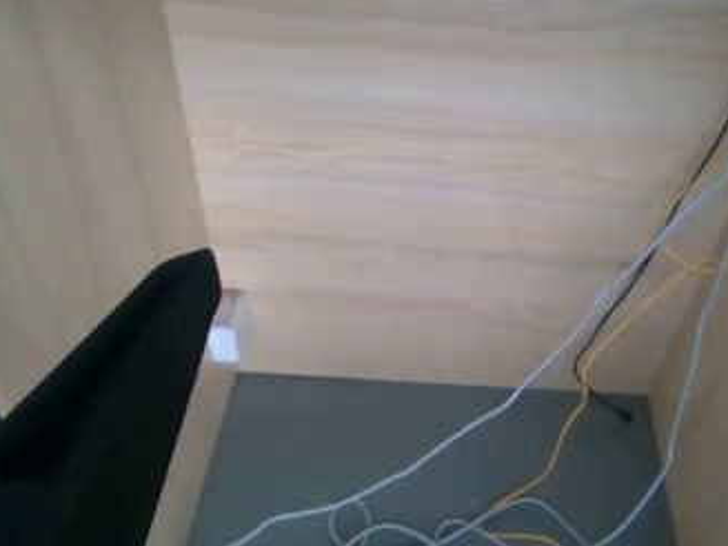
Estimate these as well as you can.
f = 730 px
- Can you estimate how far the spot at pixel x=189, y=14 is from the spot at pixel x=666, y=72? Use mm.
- 545 millimetres.
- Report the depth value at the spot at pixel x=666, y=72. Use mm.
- 849 millimetres.
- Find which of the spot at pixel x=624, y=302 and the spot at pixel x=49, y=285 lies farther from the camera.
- The spot at pixel x=624, y=302.
